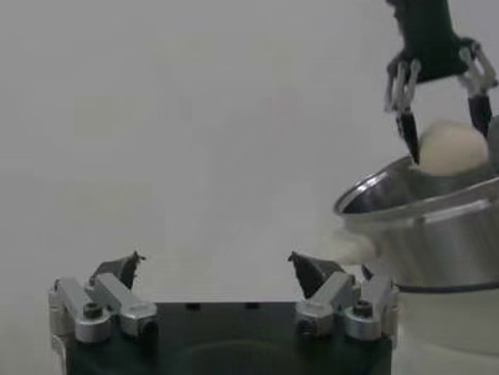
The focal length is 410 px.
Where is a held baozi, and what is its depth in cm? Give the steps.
Location: (452, 147)
Opposite edges: (452, 121), (452, 175)
Apparent size = 175 − 121 = 54 px
True size ≈ 5.7 cm
Distance from the camera = focal length × true size / apparent size = 410 × 5.7 / 54 = 43.3 cm
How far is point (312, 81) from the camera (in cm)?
69.9
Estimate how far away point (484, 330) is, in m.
0.302
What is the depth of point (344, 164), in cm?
69.8
